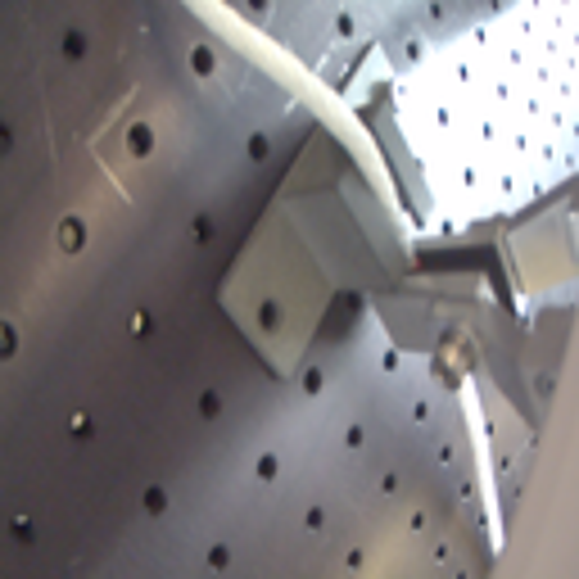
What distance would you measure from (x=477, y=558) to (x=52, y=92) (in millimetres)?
231

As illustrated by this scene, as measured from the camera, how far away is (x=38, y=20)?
0.10 m

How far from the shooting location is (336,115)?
0.339ft

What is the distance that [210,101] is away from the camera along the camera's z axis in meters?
0.12

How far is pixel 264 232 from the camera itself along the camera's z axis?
0.13m

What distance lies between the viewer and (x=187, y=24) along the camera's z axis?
11.8cm

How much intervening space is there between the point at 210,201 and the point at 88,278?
0.04 m

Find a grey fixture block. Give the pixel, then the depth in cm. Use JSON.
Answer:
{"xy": [305, 255], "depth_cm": 13.9}

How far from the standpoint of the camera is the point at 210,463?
12.7 cm

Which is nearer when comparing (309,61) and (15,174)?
(15,174)

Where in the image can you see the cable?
[318, 110]

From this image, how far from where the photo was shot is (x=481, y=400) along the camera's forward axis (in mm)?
207

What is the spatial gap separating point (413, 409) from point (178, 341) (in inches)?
3.85

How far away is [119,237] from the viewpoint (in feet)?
0.36

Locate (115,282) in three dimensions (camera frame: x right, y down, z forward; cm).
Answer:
(-4.3, -0.2, 11.0)

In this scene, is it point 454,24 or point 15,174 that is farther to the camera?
point 454,24

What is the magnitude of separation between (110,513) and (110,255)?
0.05 m

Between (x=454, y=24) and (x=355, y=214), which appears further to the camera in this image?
(x=454, y=24)

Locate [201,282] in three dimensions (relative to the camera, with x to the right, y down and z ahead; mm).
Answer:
(-24, -2, 124)
